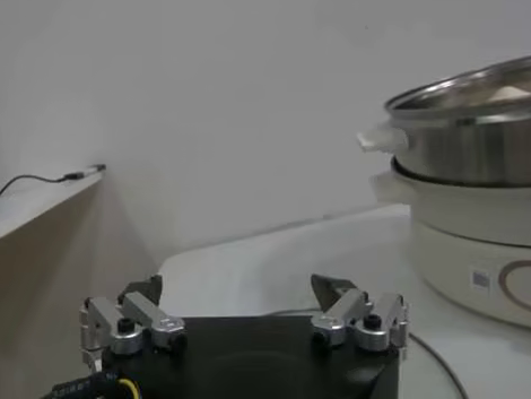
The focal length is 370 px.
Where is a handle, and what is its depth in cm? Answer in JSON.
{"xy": [386, 138], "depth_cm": 39.9}
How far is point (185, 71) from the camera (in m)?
0.696
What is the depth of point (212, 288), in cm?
59.0
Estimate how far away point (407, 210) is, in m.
0.659
